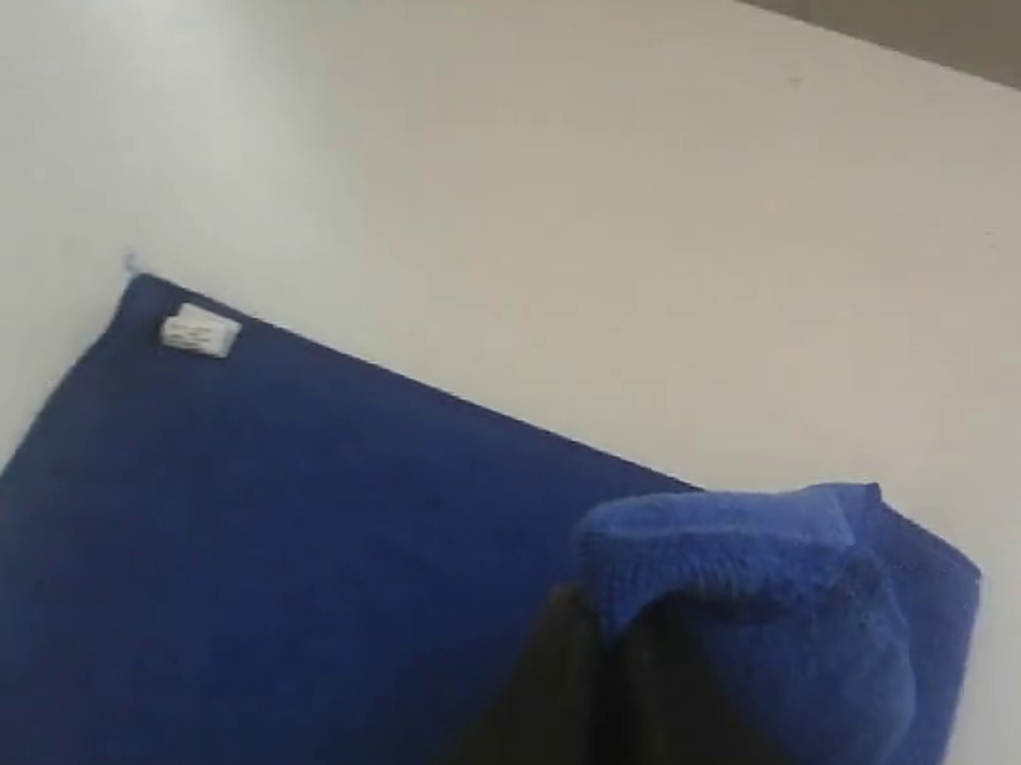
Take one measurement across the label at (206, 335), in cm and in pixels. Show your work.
Actual size ~ 3.3 cm
Edges: (165, 319), (232, 346)
Size in the image = sqrt((232 - 165)**2 + (346 - 319)**2) = 72 px
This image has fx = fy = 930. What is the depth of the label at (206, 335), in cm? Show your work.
Depth = focal length * actual size / size in the image = 930 * 3.3 / 72 = 42.6 cm
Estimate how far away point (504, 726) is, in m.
0.084
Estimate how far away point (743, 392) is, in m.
0.399
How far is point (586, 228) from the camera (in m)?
0.436
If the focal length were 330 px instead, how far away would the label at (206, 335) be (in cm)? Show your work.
Depth = focal length * actual size / size in the image = 330 * 3.3 / 72 = 15.1 cm
